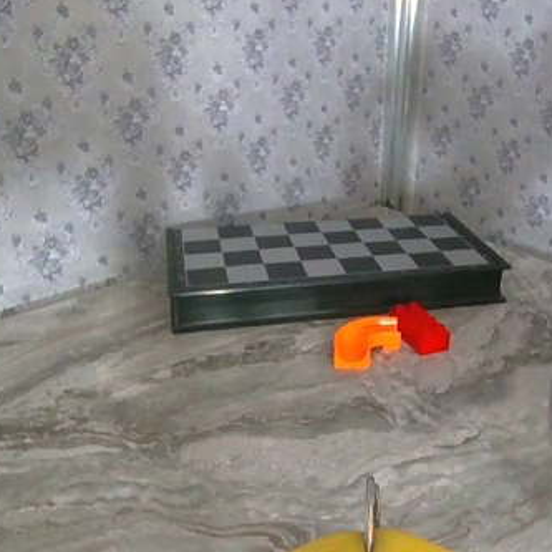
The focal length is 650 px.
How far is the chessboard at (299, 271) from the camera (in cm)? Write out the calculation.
Real size: about 35.1 cm
Opposite edges: (170, 280), (501, 258)
Apparent size = sqrt((501 - 170)^2 + (280 - 258)^2) = 332 px
Depth = focal length * real size / apparent size = 650 * 35.1 / 332 = 68.7 cm
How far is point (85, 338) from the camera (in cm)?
61.5
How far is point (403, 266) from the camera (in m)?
0.689
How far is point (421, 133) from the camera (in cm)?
100.2
